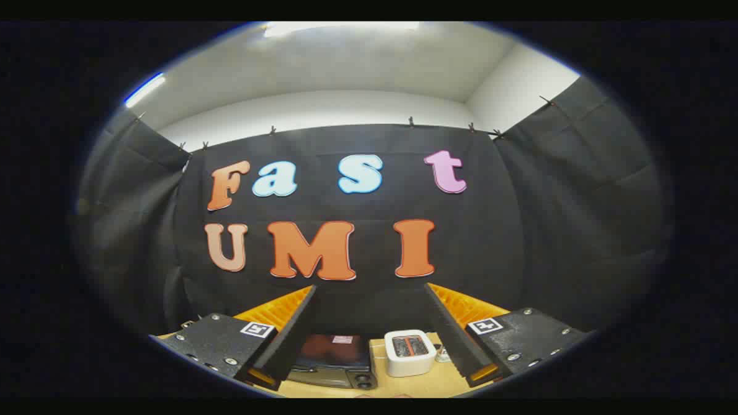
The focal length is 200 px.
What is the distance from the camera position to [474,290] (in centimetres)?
75.0

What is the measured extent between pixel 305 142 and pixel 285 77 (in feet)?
5.71

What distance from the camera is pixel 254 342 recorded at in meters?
0.06

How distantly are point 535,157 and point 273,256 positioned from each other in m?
1.52

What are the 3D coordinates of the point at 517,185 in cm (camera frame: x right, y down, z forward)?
(86.2, -16.0, 94.0)

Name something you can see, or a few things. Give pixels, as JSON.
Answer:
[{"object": "table", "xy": [414, 387]}]

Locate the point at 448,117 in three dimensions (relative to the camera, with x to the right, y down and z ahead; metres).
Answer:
(0.959, -1.267, 2.103)

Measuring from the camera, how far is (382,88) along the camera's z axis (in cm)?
212.8

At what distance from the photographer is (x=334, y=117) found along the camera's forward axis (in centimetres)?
186.4

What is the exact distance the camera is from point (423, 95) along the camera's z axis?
2.23m

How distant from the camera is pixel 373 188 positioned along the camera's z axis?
874 mm

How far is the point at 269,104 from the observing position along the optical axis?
1848 millimetres

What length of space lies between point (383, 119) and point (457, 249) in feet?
5.61

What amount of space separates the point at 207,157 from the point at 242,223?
2.036ft

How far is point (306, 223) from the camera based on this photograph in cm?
81.7

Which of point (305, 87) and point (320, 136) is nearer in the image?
point (320, 136)

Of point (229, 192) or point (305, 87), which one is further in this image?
point (305, 87)
